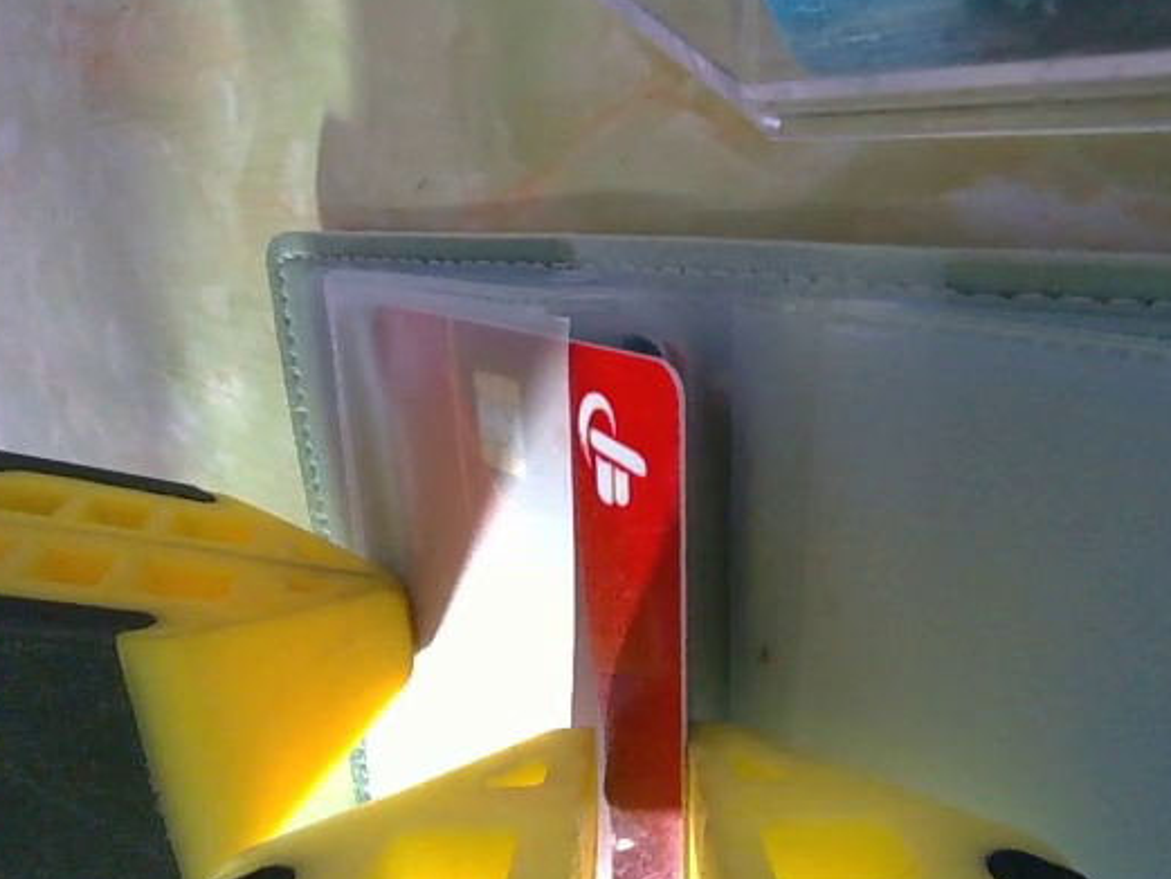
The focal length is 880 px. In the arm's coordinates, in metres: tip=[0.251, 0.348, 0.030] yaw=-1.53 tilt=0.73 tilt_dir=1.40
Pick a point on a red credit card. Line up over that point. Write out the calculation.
Red credit card: at (632, 536)
Going straight down, the gripper lands at: (638, 766)
Gap right in the picture ≈ 0.002 m
Gap up in the picture ≈ 0.028 m
Picture right, in the arm's axes = (cos(yaw), sin(yaw)) = (cos(-1.53), sin(-1.53)) = (0.041, -0.999)
Picture up, in the arm's axes = (-sin(yaw), cos(yaw)) = (0.999, 0.041)
Move = gap right × picture right + gap up × picture up = 0.002 × (0.041, -0.999) + 0.028 × (0.999, 0.041) = (0.028, -0.001) m
Target = tip + move = (0.251, 0.348) + (0.028, -0.001) = (0.279, 0.347) m
Length of the move = √(0.028² + (-0.001)²) = 0.028 m
Lined up before the move (within 0.02 m)? 0.028 ≥ 0.02, so no
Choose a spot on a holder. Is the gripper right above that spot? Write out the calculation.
Holder: at (999, 558)
Going straight down, the gripper lands at: (638, 766)
Gap right in the picture ≈ 0.031 m
Gap up in the picture ≈ 0.029 m
Picture right, in the arm's axes = (cos(yaw), sin(yaw)) = (cos(-1.53), sin(-1.53)) = (0.041, -0.999)
Picture up, in the arm's axes = (-sin(yaw), cos(yaw)) = (0.999, 0.041)
Move = gap right × picture right + gap up × picture up = 0.031 × (0.041, -0.999) + 0.029 × (0.999, 0.041) = (0.030, -0.030) m
Target = tip + move = (0.251, 0.348) + (0.030, -0.030) = (0.281, 0.318) m
Length of the move = √(0.030² + (-0.030)²) = 0.042 m
Lined up (within 0.02 m)? 0.042 ≥ 0.02, so no
